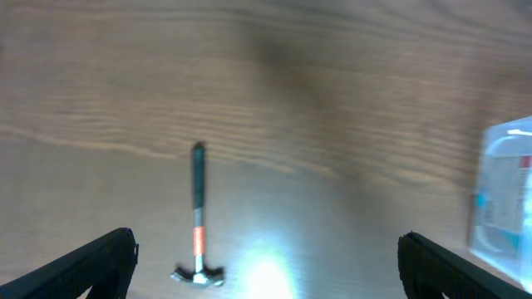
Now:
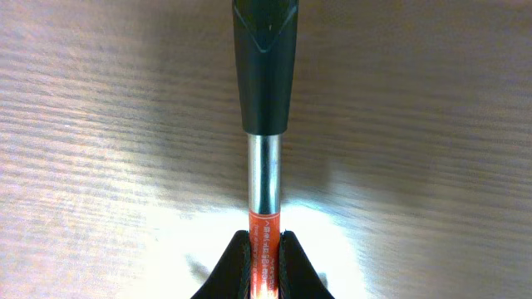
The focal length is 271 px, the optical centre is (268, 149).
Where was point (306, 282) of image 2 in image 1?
on the gripper
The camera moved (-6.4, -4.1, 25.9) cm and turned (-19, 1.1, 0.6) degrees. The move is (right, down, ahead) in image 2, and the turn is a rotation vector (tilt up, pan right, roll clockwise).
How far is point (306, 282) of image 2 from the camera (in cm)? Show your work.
Same point in image 1: it moves with the camera, so can't triangulate
Depth ≈ 6.0 cm
